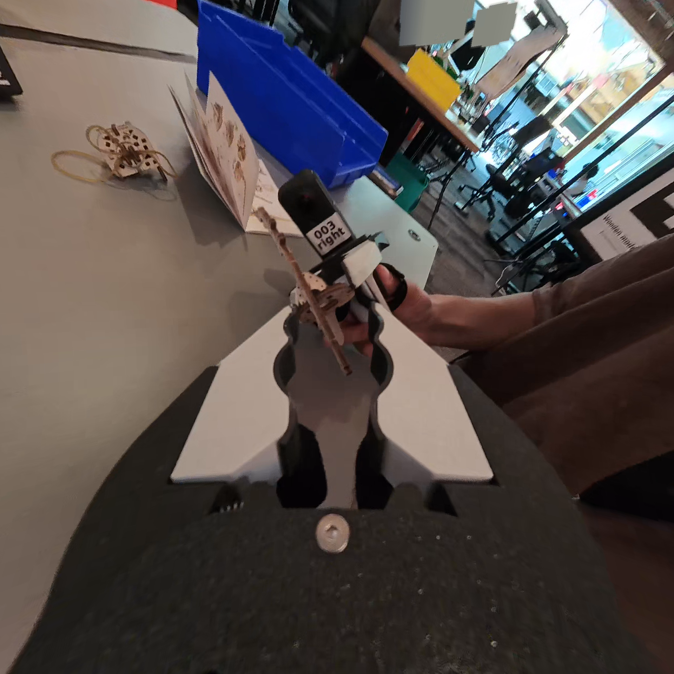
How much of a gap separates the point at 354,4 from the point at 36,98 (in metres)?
2.008

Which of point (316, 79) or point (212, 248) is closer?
point (212, 248)

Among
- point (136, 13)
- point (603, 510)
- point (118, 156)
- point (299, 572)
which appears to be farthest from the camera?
point (136, 13)

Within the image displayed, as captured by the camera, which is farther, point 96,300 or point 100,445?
point 96,300

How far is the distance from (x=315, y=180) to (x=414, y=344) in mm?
224

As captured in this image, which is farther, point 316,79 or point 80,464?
point 316,79

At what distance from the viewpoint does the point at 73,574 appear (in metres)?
0.048

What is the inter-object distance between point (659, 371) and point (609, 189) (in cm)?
579.5

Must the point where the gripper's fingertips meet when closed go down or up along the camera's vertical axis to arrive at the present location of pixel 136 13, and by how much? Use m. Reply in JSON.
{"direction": "up", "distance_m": 0.557}

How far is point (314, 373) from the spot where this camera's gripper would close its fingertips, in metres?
0.146

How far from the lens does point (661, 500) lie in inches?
7.22

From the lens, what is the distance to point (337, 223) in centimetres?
29.0

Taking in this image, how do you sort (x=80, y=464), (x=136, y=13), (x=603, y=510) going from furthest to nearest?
(x=136, y=13) → (x=603, y=510) → (x=80, y=464)

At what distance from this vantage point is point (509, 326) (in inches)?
14.39

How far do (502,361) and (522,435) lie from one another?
329 millimetres

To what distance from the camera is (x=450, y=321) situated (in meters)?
0.340

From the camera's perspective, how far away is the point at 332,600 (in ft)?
0.139

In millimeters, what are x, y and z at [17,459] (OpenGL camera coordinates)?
(-174, -67, -154)

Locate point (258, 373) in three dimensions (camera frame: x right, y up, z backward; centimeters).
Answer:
(-2.5, -1.2, -9.1)

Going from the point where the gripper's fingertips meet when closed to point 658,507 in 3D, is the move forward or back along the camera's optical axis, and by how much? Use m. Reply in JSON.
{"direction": "forward", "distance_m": 0.031}

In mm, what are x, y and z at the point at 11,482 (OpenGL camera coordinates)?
(-171, -77, -148)

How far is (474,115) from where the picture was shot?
2060 millimetres

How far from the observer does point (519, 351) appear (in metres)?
0.342

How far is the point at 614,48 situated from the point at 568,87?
0.585m

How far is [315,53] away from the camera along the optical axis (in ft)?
9.065

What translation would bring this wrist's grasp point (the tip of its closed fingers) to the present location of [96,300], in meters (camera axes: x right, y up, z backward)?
(-0.185, 0.013, -0.064)

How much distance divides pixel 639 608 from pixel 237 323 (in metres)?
0.333
